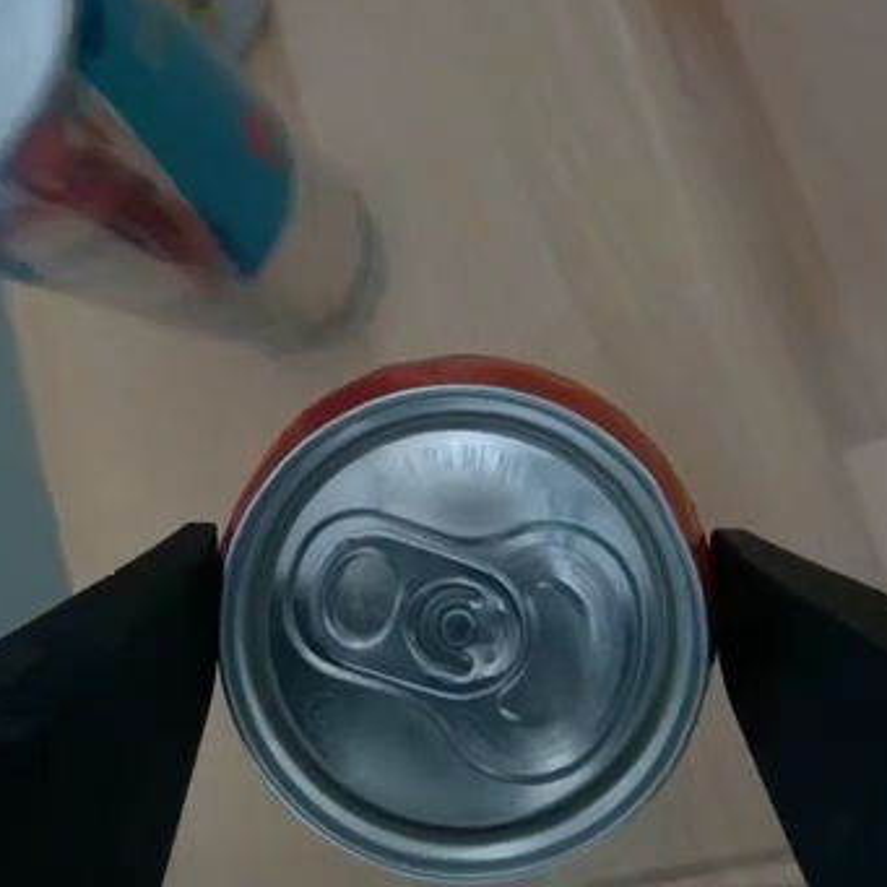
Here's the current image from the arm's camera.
range to the red can at pixel 466,633 (inches) = 3.8
